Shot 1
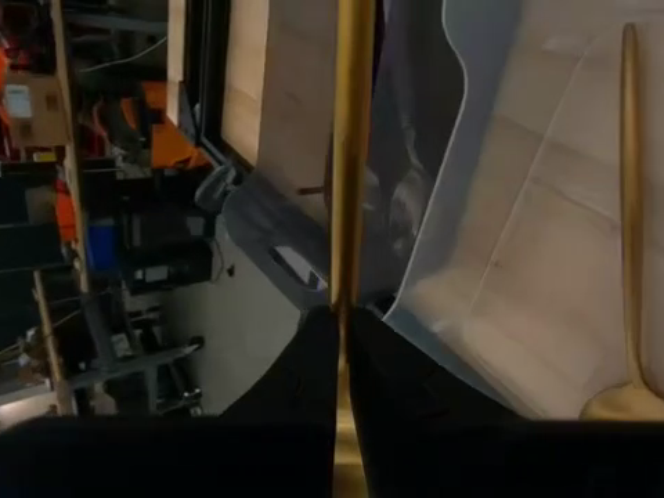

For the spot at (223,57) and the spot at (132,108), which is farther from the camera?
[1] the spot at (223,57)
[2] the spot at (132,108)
2
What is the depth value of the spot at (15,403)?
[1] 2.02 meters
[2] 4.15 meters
2
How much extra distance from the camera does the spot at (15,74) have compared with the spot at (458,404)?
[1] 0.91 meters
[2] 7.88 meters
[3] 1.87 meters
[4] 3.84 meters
3
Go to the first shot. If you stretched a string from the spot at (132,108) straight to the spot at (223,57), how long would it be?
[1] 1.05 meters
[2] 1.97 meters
2
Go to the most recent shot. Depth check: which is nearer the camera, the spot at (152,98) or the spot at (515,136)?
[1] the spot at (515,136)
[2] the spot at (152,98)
1
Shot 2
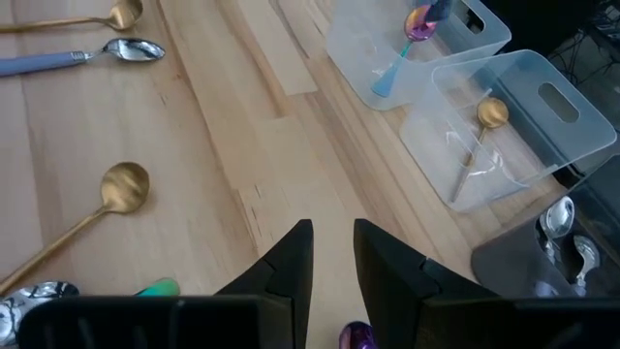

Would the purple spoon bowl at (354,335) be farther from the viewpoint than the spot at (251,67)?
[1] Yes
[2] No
2
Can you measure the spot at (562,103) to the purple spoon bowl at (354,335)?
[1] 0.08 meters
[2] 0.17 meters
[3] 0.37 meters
3
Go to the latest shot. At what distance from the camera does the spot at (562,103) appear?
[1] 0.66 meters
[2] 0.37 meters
2
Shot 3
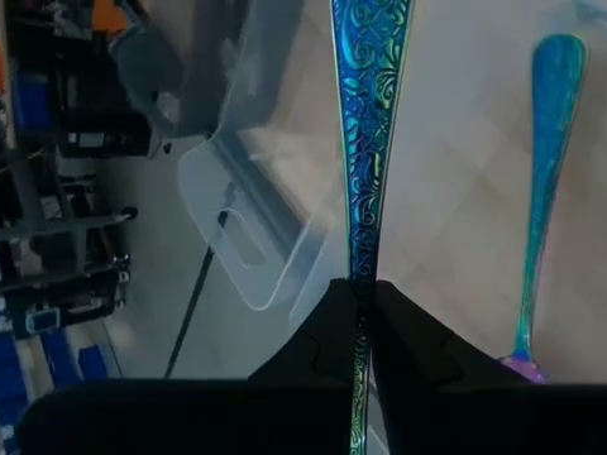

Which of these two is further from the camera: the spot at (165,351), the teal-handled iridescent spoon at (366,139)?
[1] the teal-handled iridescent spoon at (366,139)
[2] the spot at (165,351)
2
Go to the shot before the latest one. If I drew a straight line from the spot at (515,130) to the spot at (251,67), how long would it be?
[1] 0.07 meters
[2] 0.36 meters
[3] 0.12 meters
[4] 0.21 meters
2
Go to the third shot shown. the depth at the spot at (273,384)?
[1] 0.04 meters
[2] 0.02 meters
1
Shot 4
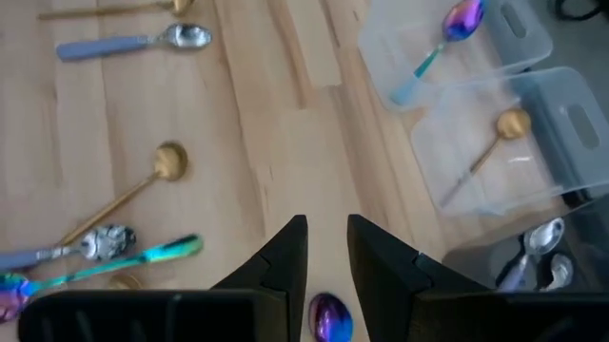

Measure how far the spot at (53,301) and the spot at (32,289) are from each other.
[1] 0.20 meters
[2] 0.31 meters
2
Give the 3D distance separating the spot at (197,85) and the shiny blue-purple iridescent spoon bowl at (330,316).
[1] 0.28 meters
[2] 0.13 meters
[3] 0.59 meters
1
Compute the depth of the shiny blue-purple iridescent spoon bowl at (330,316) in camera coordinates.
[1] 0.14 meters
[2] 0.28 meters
2
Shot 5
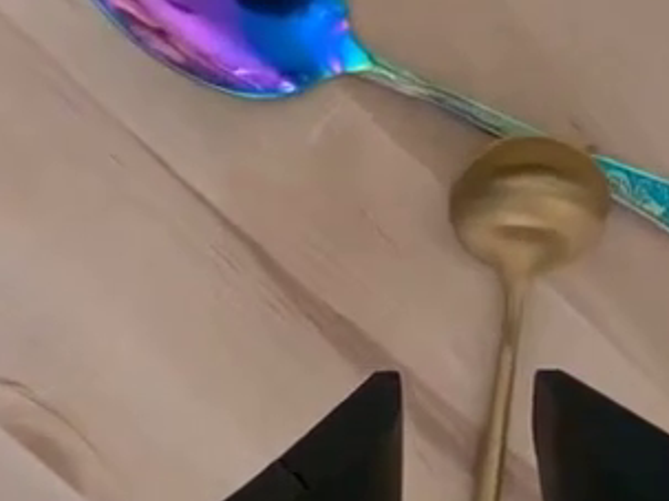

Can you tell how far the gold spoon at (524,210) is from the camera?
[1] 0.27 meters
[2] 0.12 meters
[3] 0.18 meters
3
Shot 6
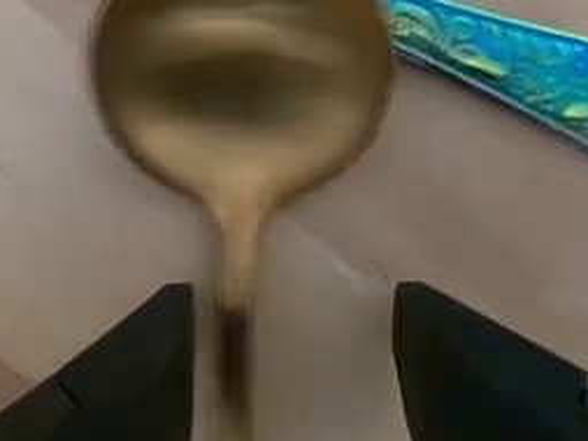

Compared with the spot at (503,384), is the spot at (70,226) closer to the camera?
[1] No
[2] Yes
1
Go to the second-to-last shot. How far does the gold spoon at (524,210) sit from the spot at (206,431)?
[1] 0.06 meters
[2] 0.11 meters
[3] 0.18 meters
2
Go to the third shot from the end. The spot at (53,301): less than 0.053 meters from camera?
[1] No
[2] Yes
2
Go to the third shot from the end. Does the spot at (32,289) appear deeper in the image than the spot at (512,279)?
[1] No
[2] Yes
1
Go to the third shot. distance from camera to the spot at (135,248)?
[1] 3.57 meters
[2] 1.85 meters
1
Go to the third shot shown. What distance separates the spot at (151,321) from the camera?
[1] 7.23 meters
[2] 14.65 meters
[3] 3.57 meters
3
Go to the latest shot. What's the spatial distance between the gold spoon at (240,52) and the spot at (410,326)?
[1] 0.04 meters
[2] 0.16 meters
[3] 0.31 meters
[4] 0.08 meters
1
